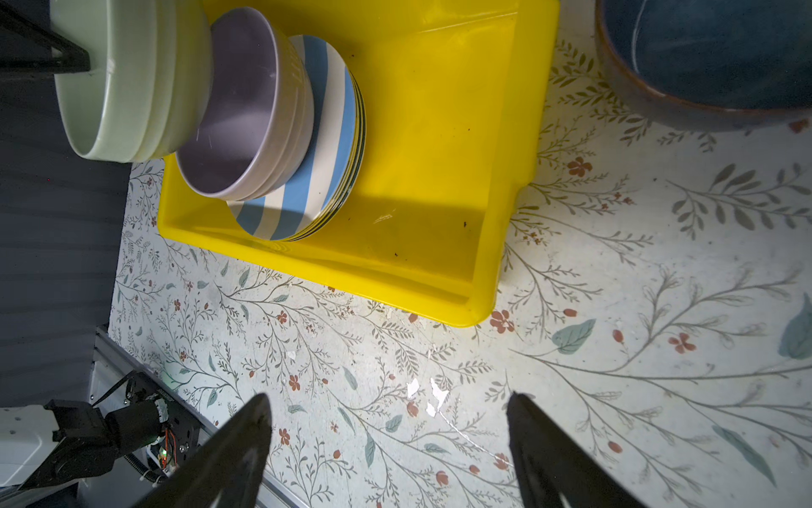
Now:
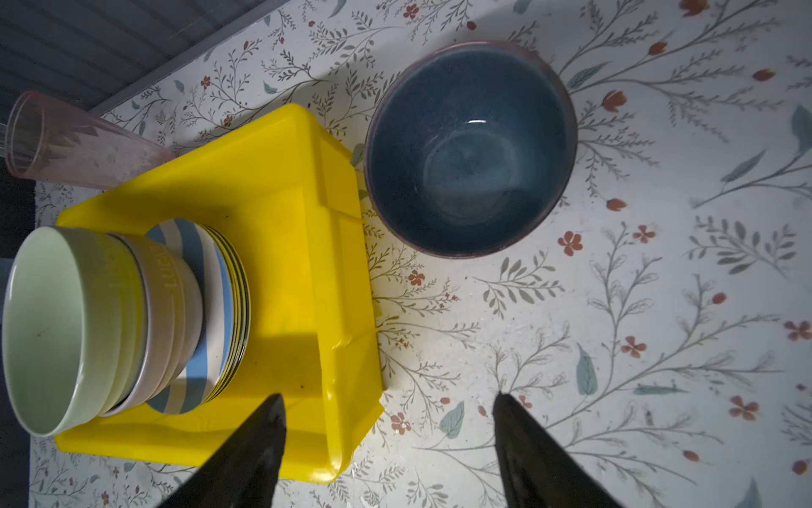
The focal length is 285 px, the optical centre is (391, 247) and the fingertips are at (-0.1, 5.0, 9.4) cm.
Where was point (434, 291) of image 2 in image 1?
[601, 187]
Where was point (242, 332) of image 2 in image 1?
[350, 177]
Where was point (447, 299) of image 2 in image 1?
[615, 199]
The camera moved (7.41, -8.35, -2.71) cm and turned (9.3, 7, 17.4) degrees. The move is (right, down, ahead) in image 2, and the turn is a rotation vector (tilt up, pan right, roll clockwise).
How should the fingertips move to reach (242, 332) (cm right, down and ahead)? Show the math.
Match in image 1: (350, 177)
Lens distortion: small, but non-square pixels can throw off triangulation
Depth ≈ 29.9 cm
Right of the camera ≈ -15.6 cm
Down from the camera ≈ 8.3 cm
From the fingertips = (right, down, depth) - fingertips = (-15.6, 8.3, 29.9) - (-0.1, 5.0, 9.4) = (-15.5, 3.3, 20.5) cm
Would closing now pinch that exact spot? no
